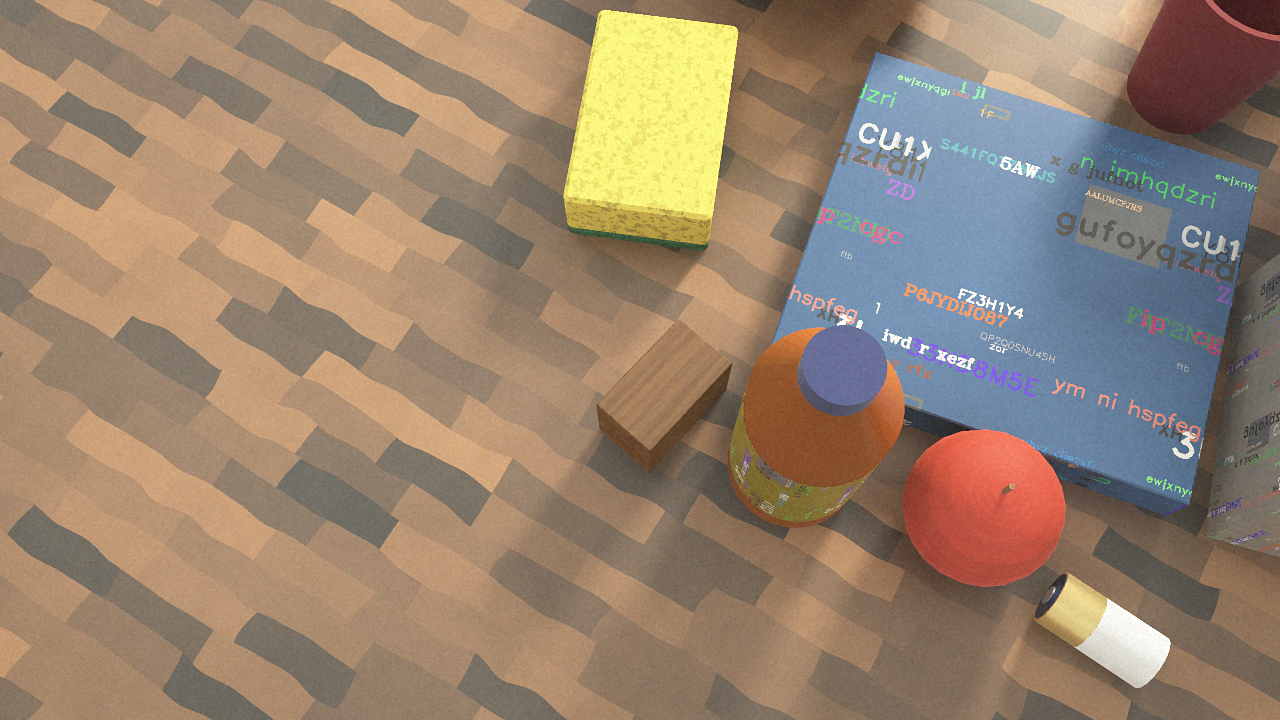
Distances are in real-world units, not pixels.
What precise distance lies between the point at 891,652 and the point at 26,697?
0.39 metres

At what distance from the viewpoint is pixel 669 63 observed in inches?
21.72

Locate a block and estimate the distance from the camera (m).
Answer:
(663, 395), 0.490 m

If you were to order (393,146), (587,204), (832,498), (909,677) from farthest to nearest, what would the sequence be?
(393,146), (587,204), (909,677), (832,498)

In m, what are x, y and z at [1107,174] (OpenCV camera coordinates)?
(0.231, -0.092, 0.543)

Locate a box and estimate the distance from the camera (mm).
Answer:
(1032, 275), 526 mm

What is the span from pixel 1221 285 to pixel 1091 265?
61 mm

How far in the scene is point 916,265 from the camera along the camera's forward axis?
1.731 ft

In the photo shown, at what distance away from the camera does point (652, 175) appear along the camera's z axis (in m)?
0.53

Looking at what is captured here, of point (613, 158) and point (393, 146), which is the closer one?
point (613, 158)

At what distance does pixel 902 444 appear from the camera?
0.53 m

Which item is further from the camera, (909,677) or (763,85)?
(763,85)

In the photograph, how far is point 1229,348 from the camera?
53.9 centimetres

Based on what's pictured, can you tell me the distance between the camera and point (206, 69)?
0.59 metres

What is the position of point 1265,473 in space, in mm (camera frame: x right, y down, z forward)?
(267, 48, 469)

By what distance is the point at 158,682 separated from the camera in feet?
1.61

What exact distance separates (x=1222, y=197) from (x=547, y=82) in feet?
1.14

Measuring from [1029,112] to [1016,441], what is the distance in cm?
18.4

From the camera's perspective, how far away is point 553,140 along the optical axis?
580mm
